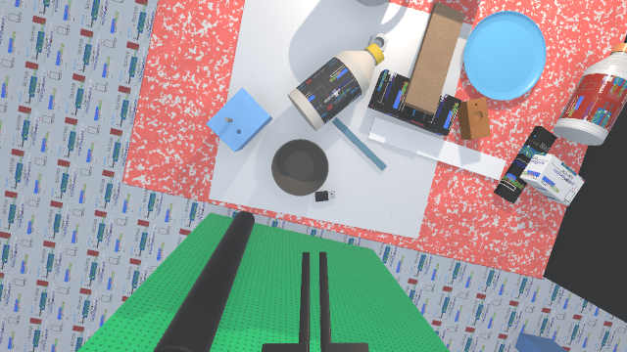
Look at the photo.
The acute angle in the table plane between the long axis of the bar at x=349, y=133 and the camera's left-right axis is 43 degrees.
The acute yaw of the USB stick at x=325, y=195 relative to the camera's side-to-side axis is 5 degrees.
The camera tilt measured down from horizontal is 81 degrees.
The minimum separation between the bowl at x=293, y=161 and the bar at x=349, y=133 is 2 in.
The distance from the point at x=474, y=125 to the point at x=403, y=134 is 4 in.
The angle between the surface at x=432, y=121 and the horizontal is 0 degrees.
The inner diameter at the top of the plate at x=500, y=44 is 5 in.
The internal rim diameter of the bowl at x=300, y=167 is 3 in.
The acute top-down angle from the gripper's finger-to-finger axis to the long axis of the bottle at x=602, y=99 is 63 degrees.
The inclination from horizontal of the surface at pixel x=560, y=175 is 10 degrees.
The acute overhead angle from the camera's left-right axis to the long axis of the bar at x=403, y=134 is 17 degrees.
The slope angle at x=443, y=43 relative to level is 12 degrees.
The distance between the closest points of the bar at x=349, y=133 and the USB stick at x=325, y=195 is 3 in.
